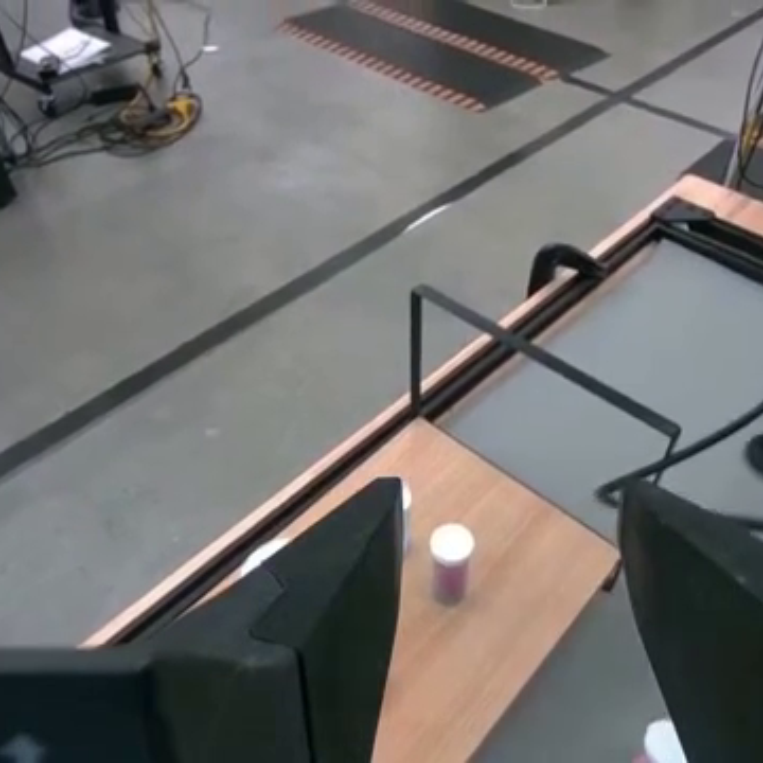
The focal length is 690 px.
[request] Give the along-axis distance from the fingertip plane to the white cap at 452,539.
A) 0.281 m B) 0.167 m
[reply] A
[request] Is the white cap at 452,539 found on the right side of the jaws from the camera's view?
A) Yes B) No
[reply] B
